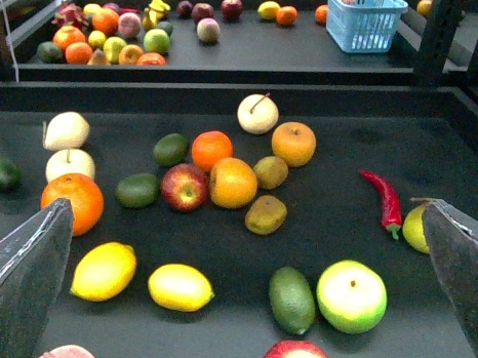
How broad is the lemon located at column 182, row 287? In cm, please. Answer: 5.8
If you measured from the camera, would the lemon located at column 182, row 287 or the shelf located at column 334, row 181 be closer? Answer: lemon
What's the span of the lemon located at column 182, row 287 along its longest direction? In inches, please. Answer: 3.3
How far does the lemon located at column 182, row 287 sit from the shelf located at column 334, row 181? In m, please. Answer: 0.372
